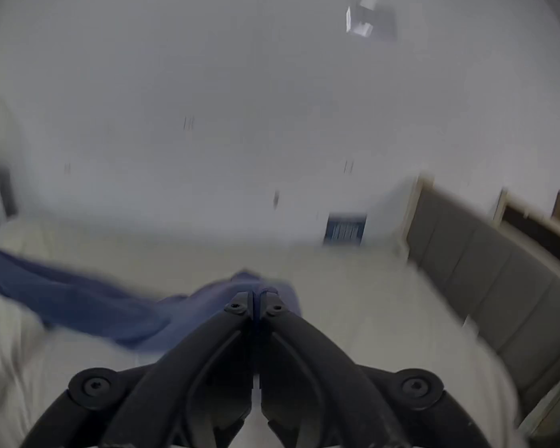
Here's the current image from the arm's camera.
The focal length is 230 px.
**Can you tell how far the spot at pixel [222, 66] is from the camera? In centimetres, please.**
The camera is 62.7 cm from the spot at pixel [222, 66].

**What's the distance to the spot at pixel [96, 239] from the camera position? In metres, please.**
It's about 0.699 m away.

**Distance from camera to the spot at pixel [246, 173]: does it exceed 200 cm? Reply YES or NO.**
NO

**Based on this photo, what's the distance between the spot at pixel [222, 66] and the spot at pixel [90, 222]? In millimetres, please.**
roughly 904 mm

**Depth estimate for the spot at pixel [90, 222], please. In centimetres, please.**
Roughly 81.1 cm from the viewpoint.

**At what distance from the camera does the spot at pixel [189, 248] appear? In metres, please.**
I'd say 0.780 m.

